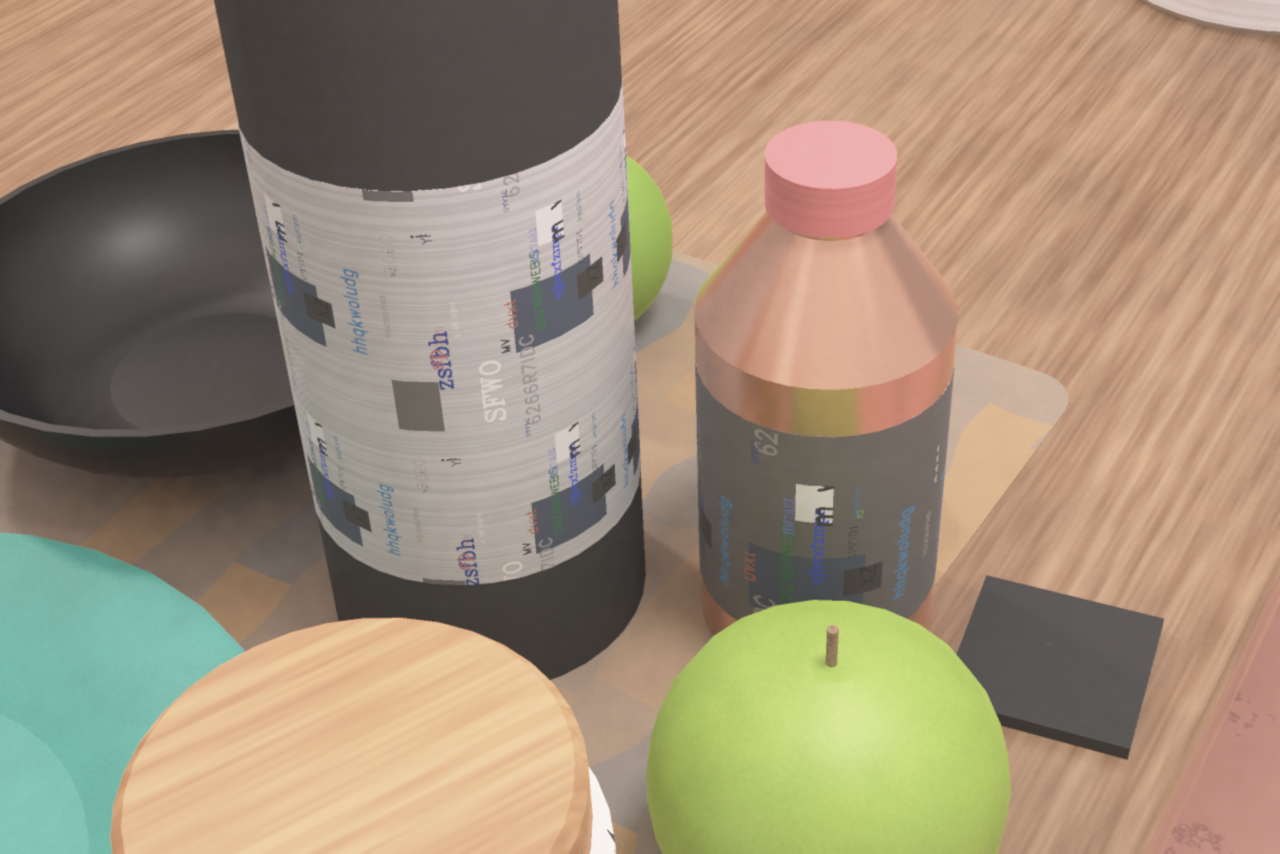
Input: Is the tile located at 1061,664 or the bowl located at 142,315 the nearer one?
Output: tile
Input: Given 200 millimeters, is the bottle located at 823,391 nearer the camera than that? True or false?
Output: False.
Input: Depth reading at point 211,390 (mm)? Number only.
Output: 579
